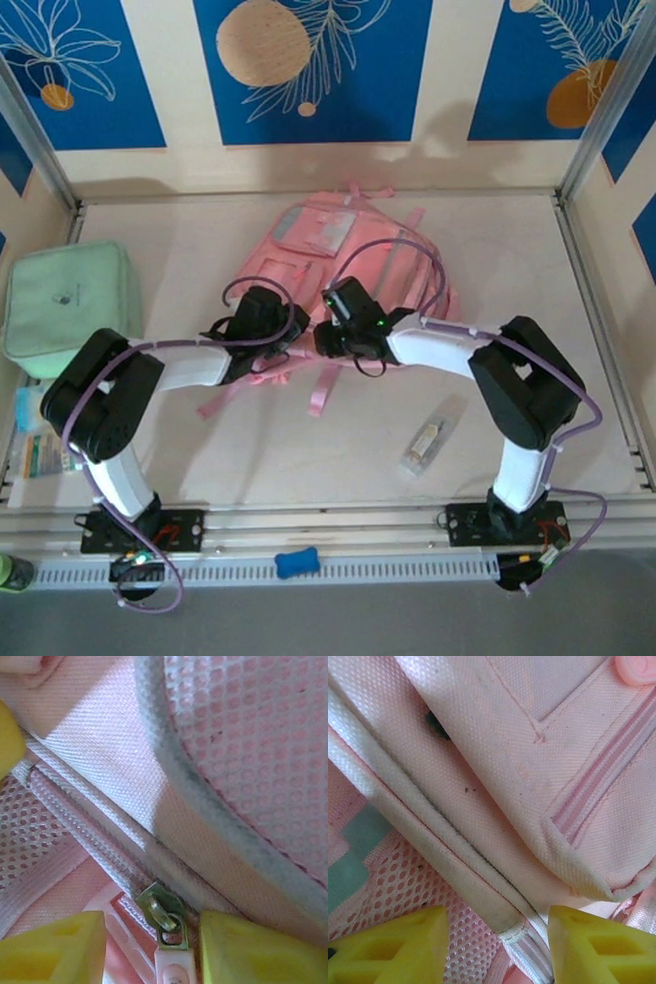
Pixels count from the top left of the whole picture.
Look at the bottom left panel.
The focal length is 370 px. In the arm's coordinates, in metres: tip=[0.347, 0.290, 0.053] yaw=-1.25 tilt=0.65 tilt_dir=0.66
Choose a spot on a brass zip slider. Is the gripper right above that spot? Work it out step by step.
Brass zip slider: pixel (162, 910)
Where the gripper would land: (154, 930)
Offset right in the image: about 0.004 m
Offset up in the image: about 0.006 m
Image right, in the arm's axes = (cos(yaw), sin(yaw)) = (cos(-1.25), sin(-1.25)) = (0.315, -0.949)
Image up, in the arm's axes = (-sin(yaw), cos(yaw)) = (0.949, 0.315)
Move = offset right * image right + offset up * image up = 0.004 * (0.315, -0.949) + 0.006 * (0.949, 0.315) = (0.007, -0.002) m
New position = tip + move = (0.347, 0.290) + (0.007, -0.002) = (0.354, 0.288) m
Length of the move = sqrt(0.007^2 + (-0.002)^2) = 0.007 m
Lined up (within 0.02 m)? 0.007 < 0.02, so yes
